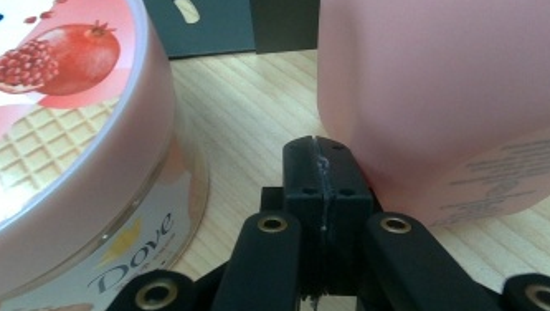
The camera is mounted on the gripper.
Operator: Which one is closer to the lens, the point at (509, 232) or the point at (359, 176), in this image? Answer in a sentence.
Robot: Measured from the camera, the closer of the point at (509, 232) and the point at (359, 176) is the point at (359, 176).
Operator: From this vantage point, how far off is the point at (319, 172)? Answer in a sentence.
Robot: Seen from the camera, the point at (319, 172) lies at a depth of 84 millimeters.
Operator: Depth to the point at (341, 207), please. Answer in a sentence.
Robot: In camera coordinates, the point at (341, 207) has a depth of 75 millimeters.
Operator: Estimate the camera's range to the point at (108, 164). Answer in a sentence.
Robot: The point at (108, 164) appears at a camera distance of 71 millimeters.
